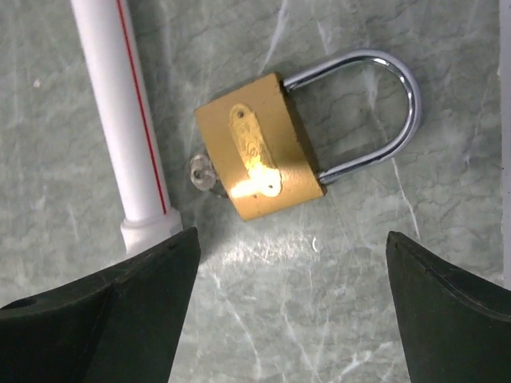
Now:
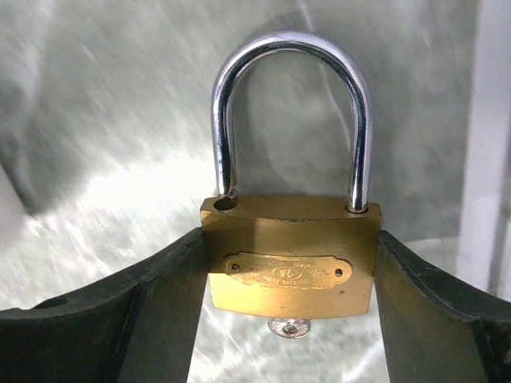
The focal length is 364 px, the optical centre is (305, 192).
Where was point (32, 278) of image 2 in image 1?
hidden
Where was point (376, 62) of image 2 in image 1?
[434, 173]
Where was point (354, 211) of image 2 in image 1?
moved
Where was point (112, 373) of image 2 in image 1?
on the gripper
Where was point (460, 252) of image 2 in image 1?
hidden
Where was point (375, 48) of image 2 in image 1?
[433, 165]
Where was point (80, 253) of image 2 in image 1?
[217, 295]
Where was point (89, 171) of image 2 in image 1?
[236, 237]
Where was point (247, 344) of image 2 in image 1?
[331, 382]
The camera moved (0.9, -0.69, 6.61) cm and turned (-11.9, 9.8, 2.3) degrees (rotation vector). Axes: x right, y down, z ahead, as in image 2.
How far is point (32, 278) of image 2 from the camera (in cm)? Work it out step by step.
Same point in image 1: hidden, so can't triangulate
Depth by eye ~ 18.3 cm
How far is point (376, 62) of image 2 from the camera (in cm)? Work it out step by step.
Same point in image 1: (434, 173)
Lens distortion: small
Without the rotation = (434, 173) rotated by (11.9, -9.8, -2.3) degrees = (368, 94)
Disparity in y = 94 - 62 = 32 px
Pixels from centre = 94 - 192 = -98 px
Depth = (focal length * move down - pixels from centre * move ahead) / disparity = (364 * (-0.69) - (-98) * 6.61) / 32 = (-251.16 - (-647.78)) / 32 = 396.62 / 32 = 12.4 cm
